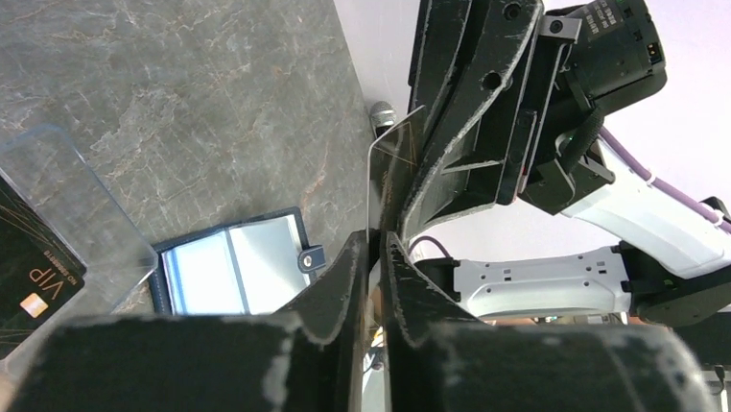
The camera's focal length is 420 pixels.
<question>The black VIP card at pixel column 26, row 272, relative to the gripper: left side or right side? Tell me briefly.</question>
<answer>Hmm, left.</answer>
